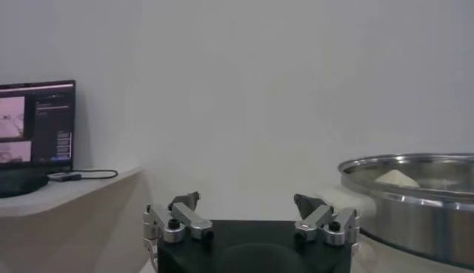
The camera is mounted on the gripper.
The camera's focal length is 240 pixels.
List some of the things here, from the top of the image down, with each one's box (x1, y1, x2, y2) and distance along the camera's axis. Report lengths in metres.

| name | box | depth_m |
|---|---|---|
| black laptop | [0, 80, 76, 197] | 0.691 |
| stainless steel pot | [338, 154, 474, 269] | 0.244 |
| black round object | [0, 171, 49, 198] | 0.439 |

